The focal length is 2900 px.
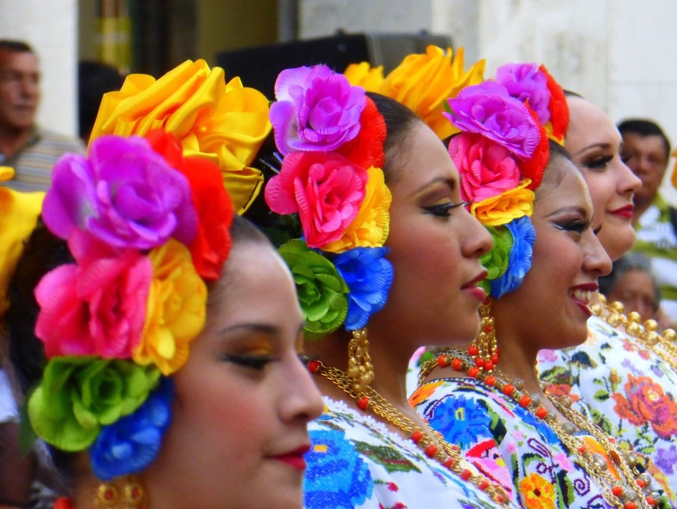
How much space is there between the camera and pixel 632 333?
7.52m

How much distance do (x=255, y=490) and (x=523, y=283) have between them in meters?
2.69

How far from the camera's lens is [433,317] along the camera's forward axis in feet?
16.8

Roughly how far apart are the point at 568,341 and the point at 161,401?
282cm

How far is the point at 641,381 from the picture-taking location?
6964mm

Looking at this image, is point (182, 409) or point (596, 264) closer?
point (182, 409)

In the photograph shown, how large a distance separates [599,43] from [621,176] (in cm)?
762

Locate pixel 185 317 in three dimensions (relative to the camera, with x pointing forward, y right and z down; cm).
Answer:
(348, -18, 8)

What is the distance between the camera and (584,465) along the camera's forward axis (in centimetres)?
586

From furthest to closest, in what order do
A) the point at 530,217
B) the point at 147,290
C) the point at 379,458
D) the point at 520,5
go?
the point at 520,5, the point at 530,217, the point at 379,458, the point at 147,290

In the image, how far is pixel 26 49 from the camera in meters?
10.1

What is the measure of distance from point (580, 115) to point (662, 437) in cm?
102

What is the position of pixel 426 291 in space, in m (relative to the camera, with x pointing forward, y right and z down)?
(5.13, 0.16, 0.06)

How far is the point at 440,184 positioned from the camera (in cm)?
524

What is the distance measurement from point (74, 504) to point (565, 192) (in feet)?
9.47

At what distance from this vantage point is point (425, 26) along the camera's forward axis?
1370cm

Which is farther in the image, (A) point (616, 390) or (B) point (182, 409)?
(A) point (616, 390)

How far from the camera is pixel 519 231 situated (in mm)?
6045

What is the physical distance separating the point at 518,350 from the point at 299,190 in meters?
1.51

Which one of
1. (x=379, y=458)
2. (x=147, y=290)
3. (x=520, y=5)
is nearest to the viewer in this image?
(x=147, y=290)

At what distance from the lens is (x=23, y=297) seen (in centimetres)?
378

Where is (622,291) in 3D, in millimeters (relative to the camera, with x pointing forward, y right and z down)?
(10669, 1042, 135)

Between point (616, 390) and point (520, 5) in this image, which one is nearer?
point (616, 390)
